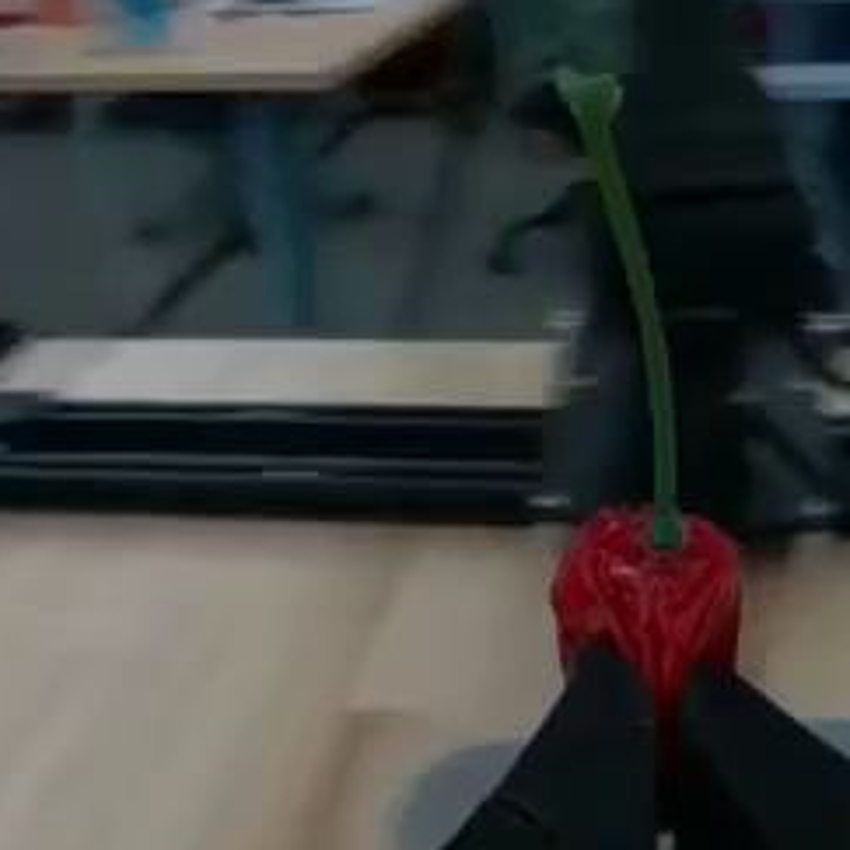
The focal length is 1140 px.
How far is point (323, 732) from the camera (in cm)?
40.6
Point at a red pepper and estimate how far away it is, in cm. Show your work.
Pixel: (655, 599)
Edges: (567, 549), (732, 654)
Apparent span = √((732 - 567)² + (654 - 549)²) = 196 px
Real span ≈ 1.9 cm
Distance = focal length · real span / apparent span = 1140 · 1.9 / 196 = 11.1 cm
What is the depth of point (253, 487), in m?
0.531
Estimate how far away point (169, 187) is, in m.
3.385
